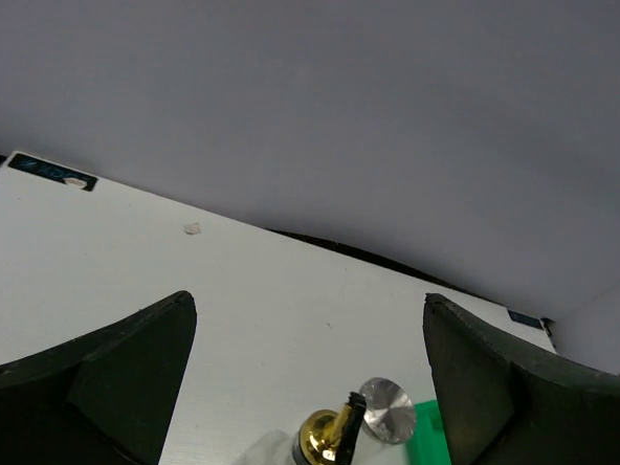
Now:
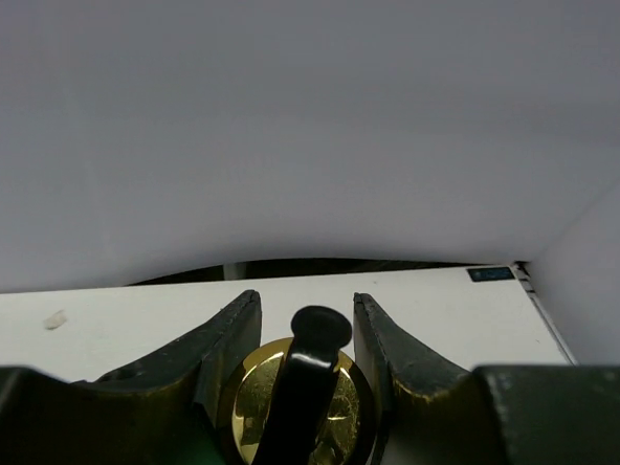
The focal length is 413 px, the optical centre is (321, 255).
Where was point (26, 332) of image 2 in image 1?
[169, 229]
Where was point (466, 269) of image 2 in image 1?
[506, 309]
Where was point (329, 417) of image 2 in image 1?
moved
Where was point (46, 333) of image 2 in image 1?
[185, 236]
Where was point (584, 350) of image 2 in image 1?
hidden
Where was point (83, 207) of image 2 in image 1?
[259, 142]
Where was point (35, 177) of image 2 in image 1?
[246, 103]
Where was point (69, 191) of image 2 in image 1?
[260, 124]
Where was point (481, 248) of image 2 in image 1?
[523, 294]
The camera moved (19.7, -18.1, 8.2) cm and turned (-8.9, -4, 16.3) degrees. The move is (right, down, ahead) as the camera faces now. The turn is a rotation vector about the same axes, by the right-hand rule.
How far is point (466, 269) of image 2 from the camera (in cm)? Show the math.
In image 1: (506, 309)
Lens distortion: small
Corrected for the turn = (506, 309) rotated by (8.9, 4, -16.3) degrees = (541, 186)
Shift in y = 186 − 269 = -83 px
Pixels from centre = 186 − 255 = -69 px
Depth = (focal length × move down − pixels from centre × move ahead) ÷ shift = (413 × (-18.1) − (-69) × 8.2) ÷ (-83) = (-7475.3 − (-565.8)) ÷ (-83) = -6909.5 ÷ (-83) = 83.2 cm
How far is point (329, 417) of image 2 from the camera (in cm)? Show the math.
In image 1: it moved, so can't triangulate
Depth by eye ≈ 9.6 cm
